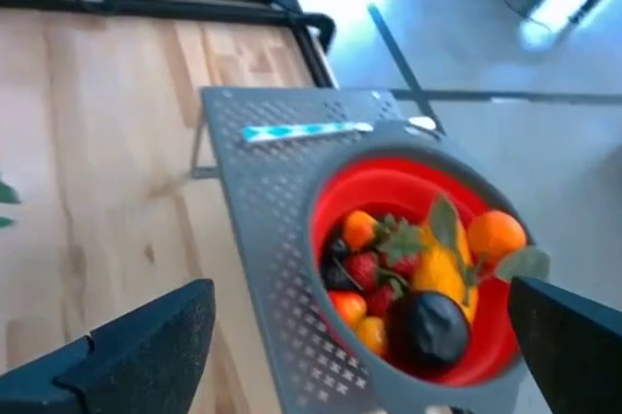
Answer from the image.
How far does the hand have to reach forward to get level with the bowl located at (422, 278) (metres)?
0.205 metres.
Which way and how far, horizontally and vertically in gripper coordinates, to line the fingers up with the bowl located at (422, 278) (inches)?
2.3 inches right and 3.9 inches down.
